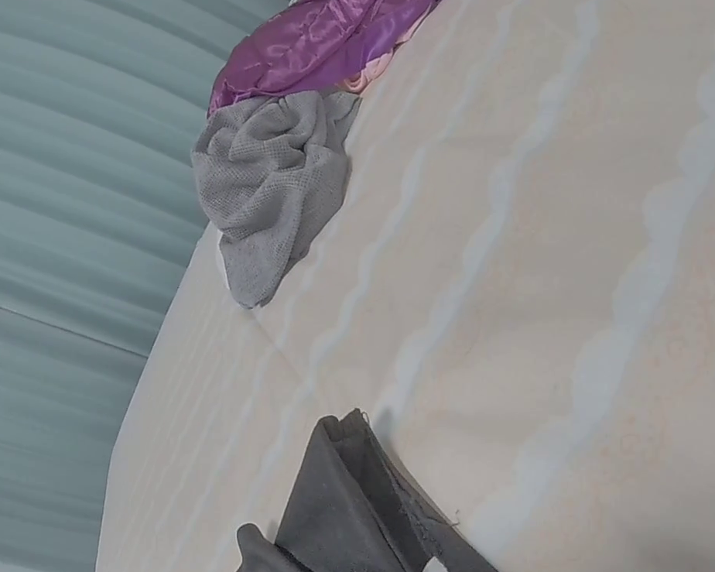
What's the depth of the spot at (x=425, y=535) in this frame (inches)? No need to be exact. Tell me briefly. In this image, the depth of the spot at (x=425, y=535) is roughly 5 inches.
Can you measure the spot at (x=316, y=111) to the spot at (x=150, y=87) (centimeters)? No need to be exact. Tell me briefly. A string stretched from the spot at (x=316, y=111) to the spot at (x=150, y=87) would measure 117 centimeters.
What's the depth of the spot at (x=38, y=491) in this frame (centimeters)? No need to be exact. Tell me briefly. The spot at (x=38, y=491) is at a depth of 138 centimeters.
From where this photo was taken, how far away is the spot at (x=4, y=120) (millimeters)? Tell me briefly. The distance from the camera to the spot at (x=4, y=120) is 1046 millimeters.
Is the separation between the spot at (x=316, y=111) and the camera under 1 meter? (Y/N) Y
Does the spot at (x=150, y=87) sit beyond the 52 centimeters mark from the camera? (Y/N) Y
